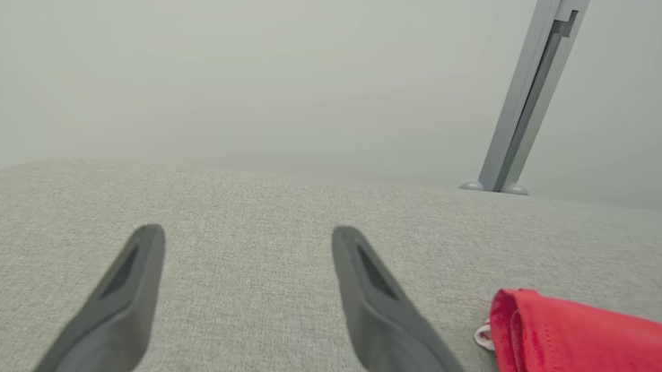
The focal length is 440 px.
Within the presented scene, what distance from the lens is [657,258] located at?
0.355 meters

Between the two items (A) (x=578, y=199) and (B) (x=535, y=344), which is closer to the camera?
(B) (x=535, y=344)

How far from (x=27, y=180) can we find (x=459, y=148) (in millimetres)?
608

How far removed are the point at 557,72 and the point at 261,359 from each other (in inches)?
25.34

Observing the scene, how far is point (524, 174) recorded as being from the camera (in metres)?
0.768

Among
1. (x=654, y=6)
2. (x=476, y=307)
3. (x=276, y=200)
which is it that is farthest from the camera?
(x=654, y=6)

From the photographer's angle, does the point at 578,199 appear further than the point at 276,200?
Yes

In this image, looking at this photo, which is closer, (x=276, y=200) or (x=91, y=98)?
(x=276, y=200)

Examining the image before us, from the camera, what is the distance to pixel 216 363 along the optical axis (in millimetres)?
209

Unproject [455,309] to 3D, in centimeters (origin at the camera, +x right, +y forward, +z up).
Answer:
(7.2, 26.8, -7.3)

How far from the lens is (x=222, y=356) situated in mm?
213

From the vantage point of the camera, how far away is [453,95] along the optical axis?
698 mm

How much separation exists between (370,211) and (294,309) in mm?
142

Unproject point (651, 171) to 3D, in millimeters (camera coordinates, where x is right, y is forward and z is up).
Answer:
(498, 758, 21)

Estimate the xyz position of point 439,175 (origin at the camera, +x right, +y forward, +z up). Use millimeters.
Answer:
(175, 759, 17)

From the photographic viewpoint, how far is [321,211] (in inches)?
14.28

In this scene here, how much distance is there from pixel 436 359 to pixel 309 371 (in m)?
0.159

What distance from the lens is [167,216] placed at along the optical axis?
32.6 cm

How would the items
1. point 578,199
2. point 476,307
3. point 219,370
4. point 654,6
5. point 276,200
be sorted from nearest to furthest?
1. point 219,370
2. point 476,307
3. point 276,200
4. point 654,6
5. point 578,199

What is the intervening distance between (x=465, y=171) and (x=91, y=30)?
2.109ft

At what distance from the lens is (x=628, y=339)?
0.215 metres

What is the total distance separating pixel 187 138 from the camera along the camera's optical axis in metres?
0.734
